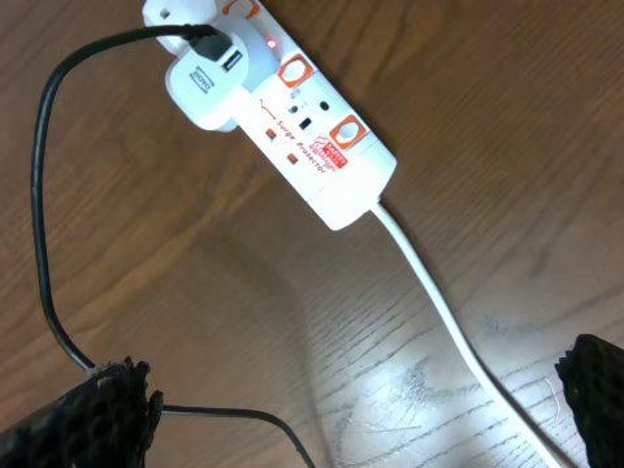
Distance of the charger @ [202, 91] from the lens, in cm? No need to be exact. If something is missing from the image, reply "missing".
26 cm.
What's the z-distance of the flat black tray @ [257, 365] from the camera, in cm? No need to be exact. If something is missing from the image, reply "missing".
missing
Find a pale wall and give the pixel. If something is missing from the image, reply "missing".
missing
